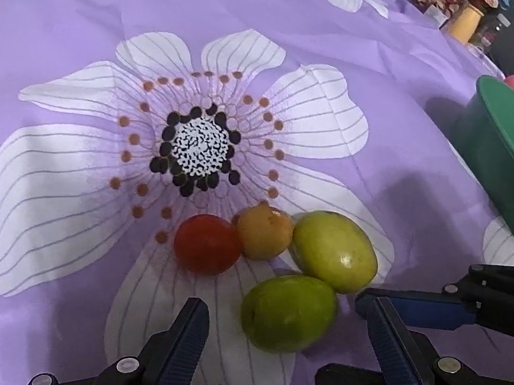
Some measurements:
If a divider is placed between the red tomato seen at (206, 244) and the green fruit seen at (288, 313), on which side of it in the image does the red tomato seen at (206, 244) end up, right or left?
(a) left
(b) right
a
Calling sorted(objects, key=lambda o: o.y) on pixel coordinates with y pointing down, which is first, the green fruit seen at (288, 313) or the yellow-green fruit seen at (335, 252)?
(a) the yellow-green fruit
(b) the green fruit
a
Moving your eyes upward from the bottom of the picture, which do you hit first: the red tomato seen at (206, 244) or the green fruit seen at (288, 313)?
(a) the green fruit
(b) the red tomato
a
If someone looked at this image through the back of the sheet, on which side of the red tomato seen at (206, 244) would they see the green fruit seen at (288, 313), right or left?
(a) right
(b) left
b
